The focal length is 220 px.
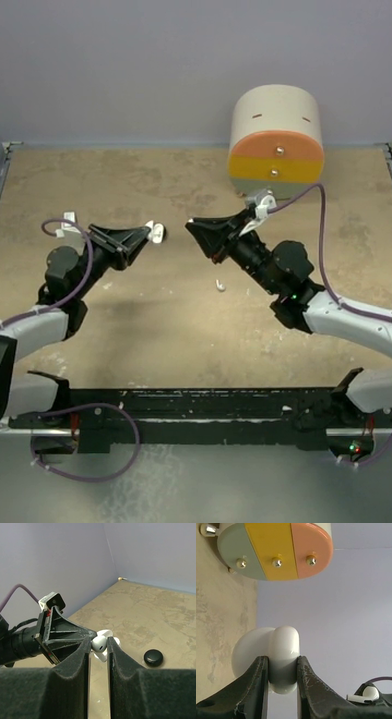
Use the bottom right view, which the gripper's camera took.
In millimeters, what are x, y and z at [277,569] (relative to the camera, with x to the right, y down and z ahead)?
(-40, -120, 517)

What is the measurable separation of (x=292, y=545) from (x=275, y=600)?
45.0cm

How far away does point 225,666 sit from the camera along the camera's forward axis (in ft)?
1.743

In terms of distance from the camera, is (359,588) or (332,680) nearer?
(332,680)

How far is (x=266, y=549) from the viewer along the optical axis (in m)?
0.439

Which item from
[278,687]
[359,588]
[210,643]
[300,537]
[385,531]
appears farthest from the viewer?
[359,588]

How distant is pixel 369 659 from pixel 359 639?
8.2 centimetres

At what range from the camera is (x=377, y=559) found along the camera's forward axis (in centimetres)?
88.4

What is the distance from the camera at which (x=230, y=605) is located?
1.871ft

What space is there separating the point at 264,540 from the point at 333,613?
1.644 feet

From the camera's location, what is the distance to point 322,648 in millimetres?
832

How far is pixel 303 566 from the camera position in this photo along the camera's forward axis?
503mm

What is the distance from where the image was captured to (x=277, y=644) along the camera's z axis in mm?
141

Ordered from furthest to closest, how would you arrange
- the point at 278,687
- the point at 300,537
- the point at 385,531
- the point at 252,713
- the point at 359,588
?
the point at 359,588 → the point at 385,531 → the point at 300,537 → the point at 278,687 → the point at 252,713

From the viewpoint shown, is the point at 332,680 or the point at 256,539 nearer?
the point at 256,539

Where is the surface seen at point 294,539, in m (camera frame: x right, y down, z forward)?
(0.000, -0.151, 0.410)

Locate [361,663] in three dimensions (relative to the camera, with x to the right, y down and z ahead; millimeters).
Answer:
(252, 159, 819)

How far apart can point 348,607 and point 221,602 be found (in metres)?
0.509

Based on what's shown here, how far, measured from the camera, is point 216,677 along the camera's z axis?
48.3cm

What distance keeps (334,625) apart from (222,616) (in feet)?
1.514

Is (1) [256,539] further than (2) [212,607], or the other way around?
(2) [212,607]

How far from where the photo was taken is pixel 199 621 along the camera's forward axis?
0.412 meters

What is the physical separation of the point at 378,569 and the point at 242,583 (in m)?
0.543
